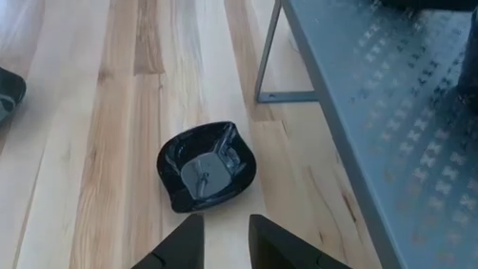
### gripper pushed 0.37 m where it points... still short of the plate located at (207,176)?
no

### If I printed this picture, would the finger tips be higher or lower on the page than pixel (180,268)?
higher

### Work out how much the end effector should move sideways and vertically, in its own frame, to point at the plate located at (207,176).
0.004 m left, 0.051 m down

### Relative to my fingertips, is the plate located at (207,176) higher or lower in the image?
higher

